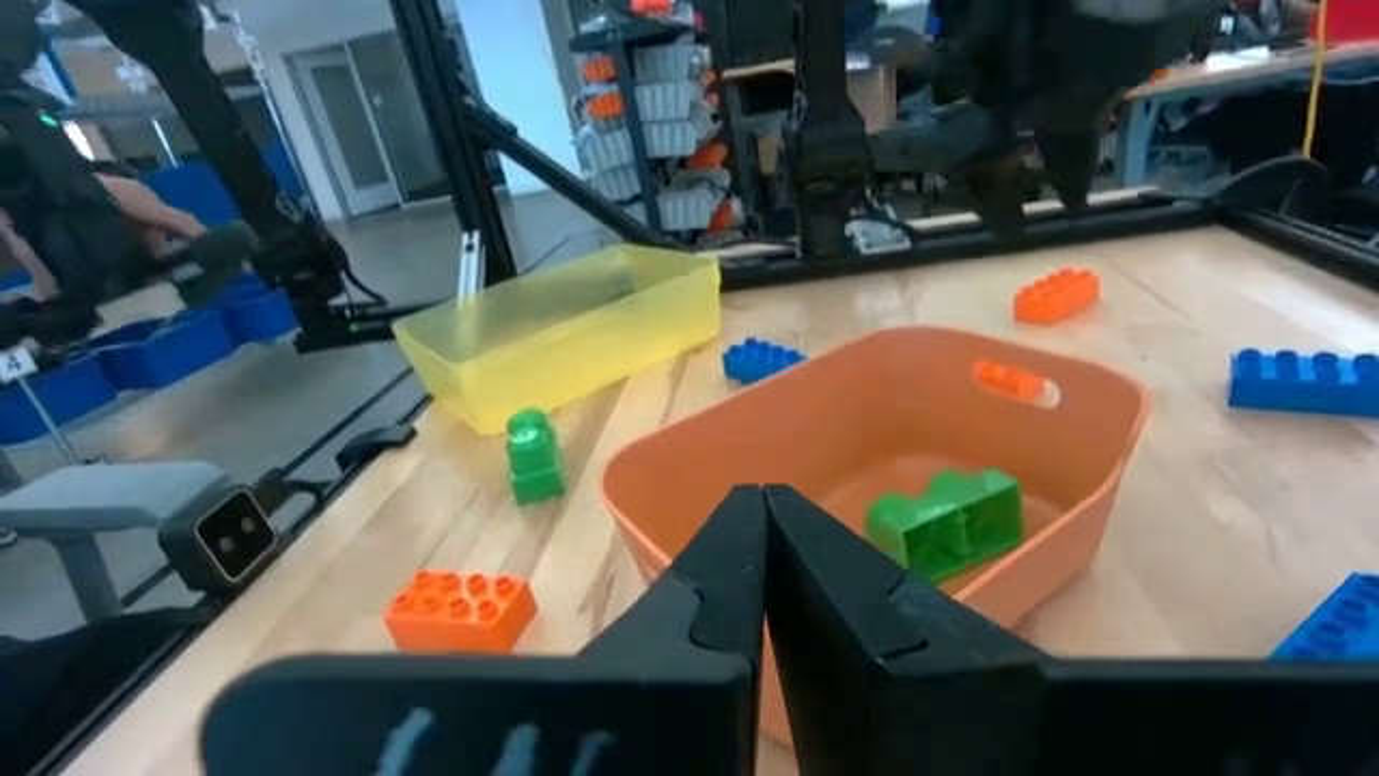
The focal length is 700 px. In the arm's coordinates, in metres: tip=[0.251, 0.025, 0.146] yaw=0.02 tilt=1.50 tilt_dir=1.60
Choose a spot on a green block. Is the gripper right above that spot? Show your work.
Green block: pixel (944, 524)
Spot straight below the gripper: below the picture
Offset right in the picture ≈ 0.074 m
Offset up in the picture ≈ 0.155 m
Picture right, in the arm's axes = (cos(yaw), sin(yaw)) = (cos(0.02), sin(0.02)) = (1.000, 0.020)
Picture up, in the arm's axes = (-sin(yaw), cos(yaw)) = (-0.020, 1.000)
Move = offset right * picture right + offset up * picture up = 0.074 * (1.000, 0.020) + 0.155 * (-0.020, 1.000) = (0.071, 0.156) m
Goal = tip + move = (0.251, 0.025) + (0.071, 0.156) = (0.322, 0.181) m
Length of the move = sqrt(0.071^2 + 0.156^2) = 0.171 m
Lined up (within 0.02 m)? 0.171 >= 0.02, so no
